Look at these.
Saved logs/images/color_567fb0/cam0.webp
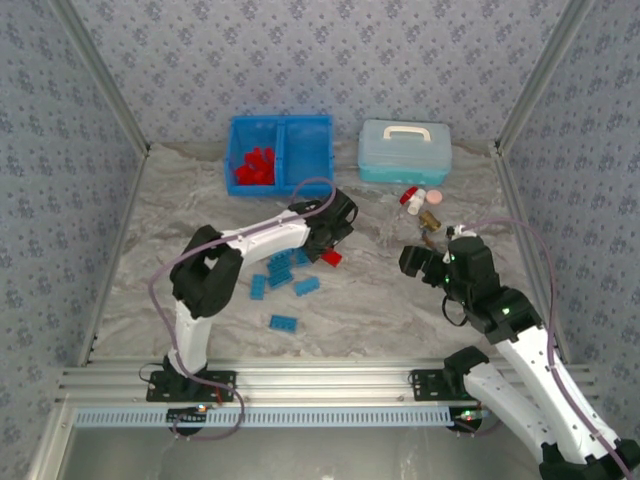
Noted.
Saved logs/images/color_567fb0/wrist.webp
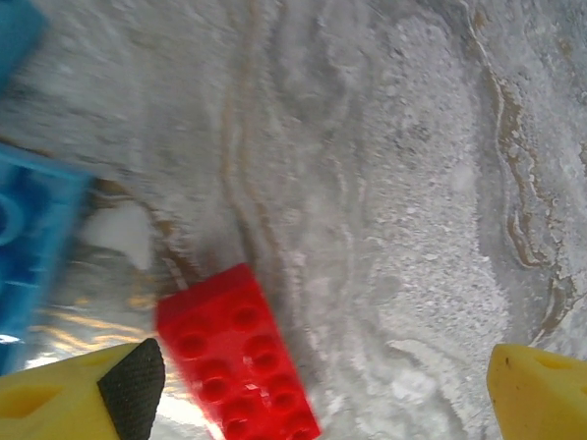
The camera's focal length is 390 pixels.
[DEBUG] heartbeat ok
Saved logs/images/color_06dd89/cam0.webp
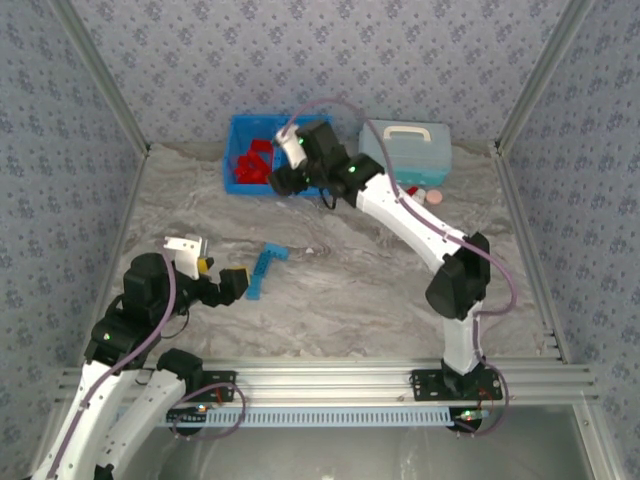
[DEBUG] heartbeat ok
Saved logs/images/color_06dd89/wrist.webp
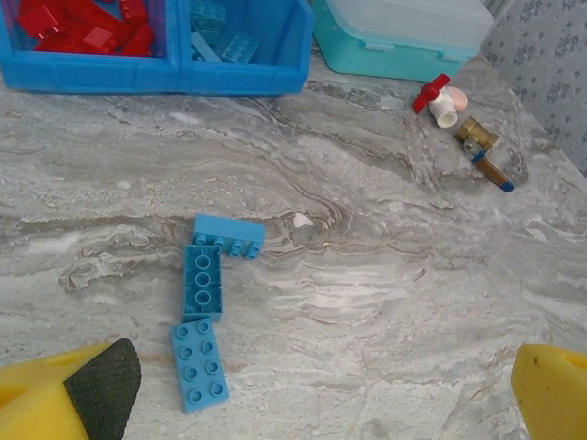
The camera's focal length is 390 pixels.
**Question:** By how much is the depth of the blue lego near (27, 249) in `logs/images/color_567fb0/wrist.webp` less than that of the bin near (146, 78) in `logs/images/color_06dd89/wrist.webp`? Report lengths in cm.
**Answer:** 30.5 centimeters

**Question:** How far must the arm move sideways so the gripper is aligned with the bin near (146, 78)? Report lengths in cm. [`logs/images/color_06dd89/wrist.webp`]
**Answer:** 18.1 centimeters left

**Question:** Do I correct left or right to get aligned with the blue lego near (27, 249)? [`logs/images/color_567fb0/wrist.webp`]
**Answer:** Left

